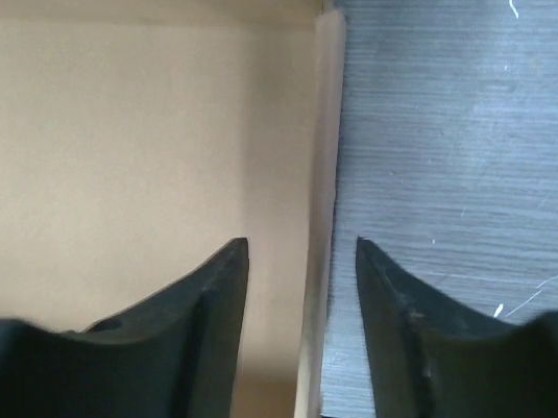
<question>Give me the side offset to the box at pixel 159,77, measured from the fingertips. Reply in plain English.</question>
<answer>2.5 inches to the left to line up with the box.</answer>
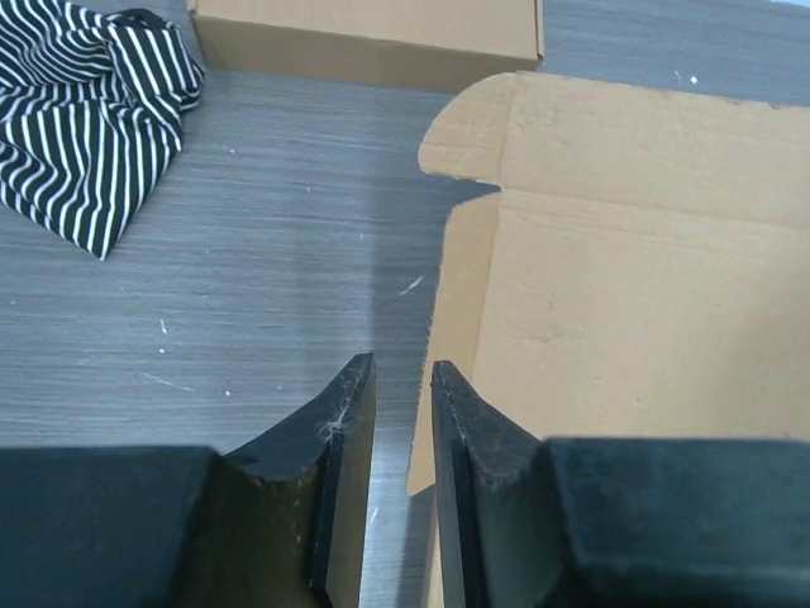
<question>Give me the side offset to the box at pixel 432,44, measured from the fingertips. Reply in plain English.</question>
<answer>0.8 inches to the right to line up with the box at pixel 432,44.</answer>
